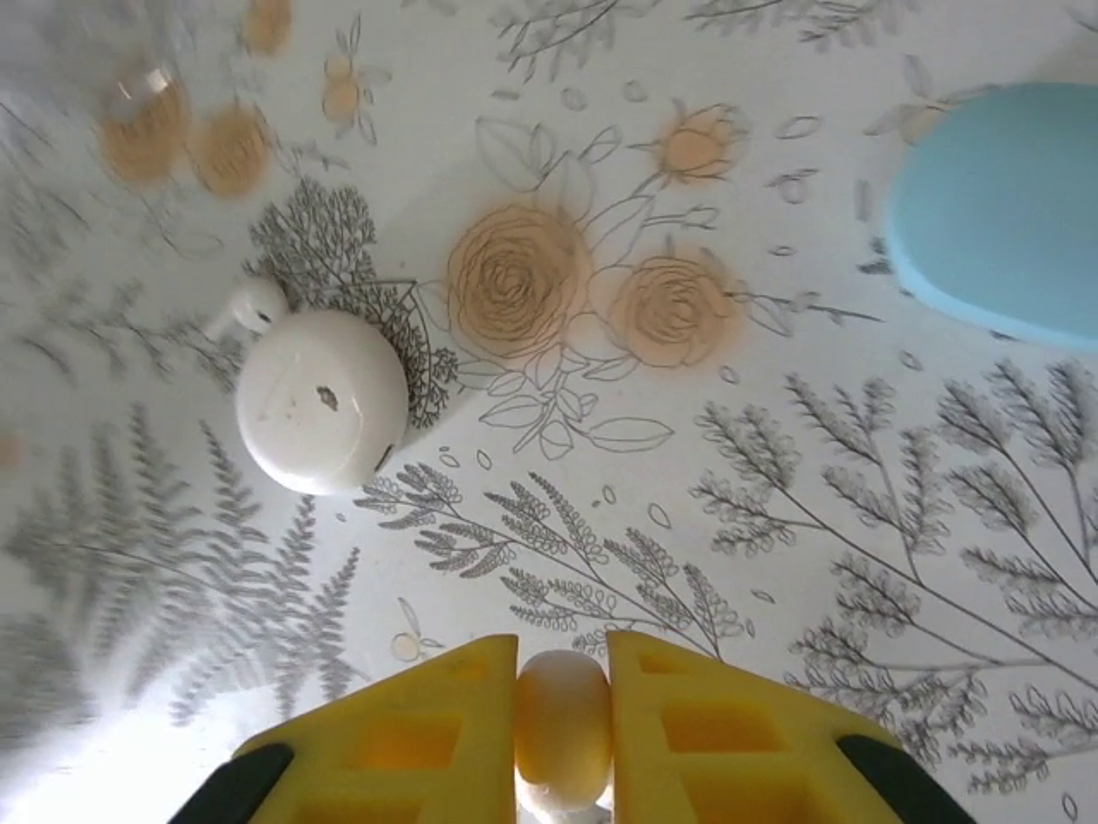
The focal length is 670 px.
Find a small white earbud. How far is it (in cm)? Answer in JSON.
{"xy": [561, 718], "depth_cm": 8.3}
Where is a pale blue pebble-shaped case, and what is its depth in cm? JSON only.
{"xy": [1013, 206], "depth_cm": 11.2}
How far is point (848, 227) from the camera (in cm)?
14.5
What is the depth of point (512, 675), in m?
0.077
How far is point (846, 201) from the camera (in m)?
0.145
